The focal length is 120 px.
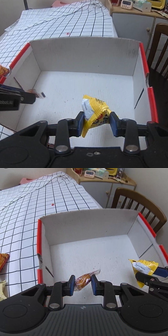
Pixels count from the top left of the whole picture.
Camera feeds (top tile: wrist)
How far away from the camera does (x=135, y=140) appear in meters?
0.06

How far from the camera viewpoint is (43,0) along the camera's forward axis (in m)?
0.83

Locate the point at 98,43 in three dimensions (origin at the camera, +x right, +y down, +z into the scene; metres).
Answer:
(0.030, -0.090, 0.255)

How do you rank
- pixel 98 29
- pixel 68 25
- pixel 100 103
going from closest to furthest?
pixel 100 103, pixel 98 29, pixel 68 25

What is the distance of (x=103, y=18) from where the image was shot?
57.7 centimetres

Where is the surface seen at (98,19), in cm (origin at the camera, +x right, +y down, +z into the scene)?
(7.0, -36.0, 58.6)

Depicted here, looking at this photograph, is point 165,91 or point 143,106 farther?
point 165,91

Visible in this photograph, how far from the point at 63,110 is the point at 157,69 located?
0.77 m

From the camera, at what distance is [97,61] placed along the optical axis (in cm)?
29.4

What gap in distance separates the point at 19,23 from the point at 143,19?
0.90 metres

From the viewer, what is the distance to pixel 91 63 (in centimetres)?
30.2

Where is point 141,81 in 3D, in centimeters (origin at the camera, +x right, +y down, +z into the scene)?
(10.6, -0.5, 20.1)

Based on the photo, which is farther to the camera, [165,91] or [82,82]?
[165,91]

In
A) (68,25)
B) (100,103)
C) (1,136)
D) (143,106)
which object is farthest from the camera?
(68,25)

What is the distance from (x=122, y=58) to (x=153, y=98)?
0.496 ft

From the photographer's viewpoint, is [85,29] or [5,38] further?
[5,38]

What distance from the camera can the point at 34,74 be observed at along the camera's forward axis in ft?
1.06

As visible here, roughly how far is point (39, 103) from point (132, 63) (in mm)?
254

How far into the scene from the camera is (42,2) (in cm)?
85.2

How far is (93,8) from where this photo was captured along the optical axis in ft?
2.19

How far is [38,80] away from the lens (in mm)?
336

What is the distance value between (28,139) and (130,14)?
0.79 m

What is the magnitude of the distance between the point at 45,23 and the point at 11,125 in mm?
637
